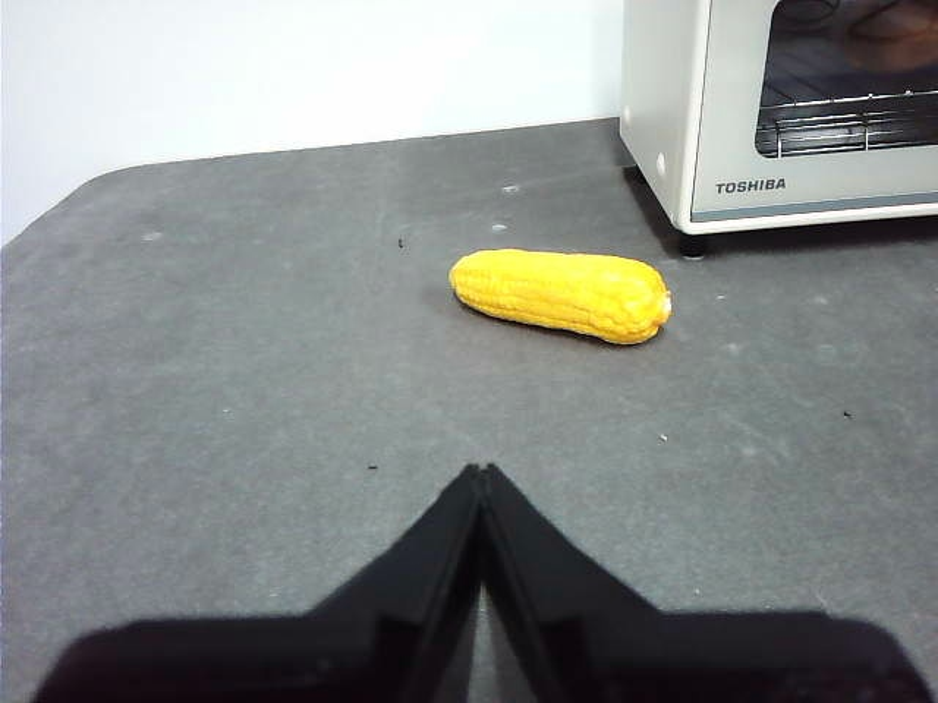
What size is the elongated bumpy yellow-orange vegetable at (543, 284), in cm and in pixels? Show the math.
Actual size ~ 13.1 cm
Edges: (453, 267), (670, 310)
Size in the image = sqrt((670 - 453)**2 + (310 - 267)**2) = 221 px
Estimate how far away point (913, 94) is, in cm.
36.8
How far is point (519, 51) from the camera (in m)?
0.682
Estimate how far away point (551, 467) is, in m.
0.291
